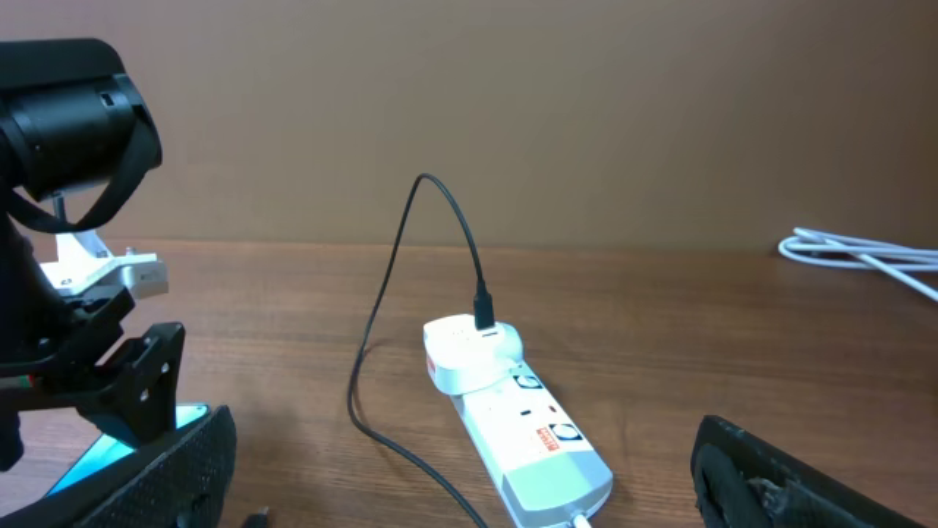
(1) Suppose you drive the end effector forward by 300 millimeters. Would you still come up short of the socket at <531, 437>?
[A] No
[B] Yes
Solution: A
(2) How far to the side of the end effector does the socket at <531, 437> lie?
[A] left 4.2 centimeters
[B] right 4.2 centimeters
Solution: B
